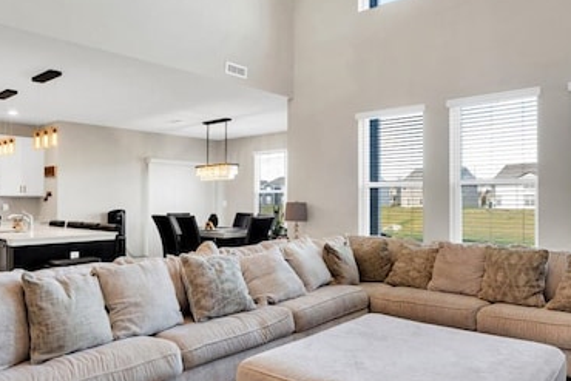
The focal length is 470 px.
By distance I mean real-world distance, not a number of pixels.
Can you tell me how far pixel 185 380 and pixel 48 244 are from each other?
319cm

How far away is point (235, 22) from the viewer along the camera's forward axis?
5749 mm

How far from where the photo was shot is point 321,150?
244 inches

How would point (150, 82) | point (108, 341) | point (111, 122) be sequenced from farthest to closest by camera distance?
point (111, 122) → point (150, 82) → point (108, 341)

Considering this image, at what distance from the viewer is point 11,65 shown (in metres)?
5.08

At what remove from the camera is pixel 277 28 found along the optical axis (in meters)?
6.33

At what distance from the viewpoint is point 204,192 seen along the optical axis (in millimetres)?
10455

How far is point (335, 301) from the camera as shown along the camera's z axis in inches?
146

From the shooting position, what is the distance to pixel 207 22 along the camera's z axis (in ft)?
17.8

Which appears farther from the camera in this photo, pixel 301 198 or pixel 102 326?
pixel 301 198

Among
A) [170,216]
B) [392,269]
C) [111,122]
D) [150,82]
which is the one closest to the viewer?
[392,269]

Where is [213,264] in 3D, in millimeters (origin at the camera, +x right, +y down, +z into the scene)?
(-487, 514, 3220)

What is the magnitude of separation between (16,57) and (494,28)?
15.8 ft

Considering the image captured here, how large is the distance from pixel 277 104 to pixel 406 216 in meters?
2.64

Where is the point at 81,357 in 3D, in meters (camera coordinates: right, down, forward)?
(-1.01, 0.83, 2.34)

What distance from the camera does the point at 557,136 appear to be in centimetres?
428

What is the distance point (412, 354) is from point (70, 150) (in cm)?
771

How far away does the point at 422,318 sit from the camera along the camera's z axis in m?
3.70

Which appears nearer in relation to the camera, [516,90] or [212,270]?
[212,270]

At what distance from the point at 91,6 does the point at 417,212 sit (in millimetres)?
3952

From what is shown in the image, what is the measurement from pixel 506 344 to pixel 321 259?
2.11 metres

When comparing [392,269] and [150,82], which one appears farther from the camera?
[150,82]

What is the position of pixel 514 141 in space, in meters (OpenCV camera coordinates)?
(2.32, -0.50, 4.60)
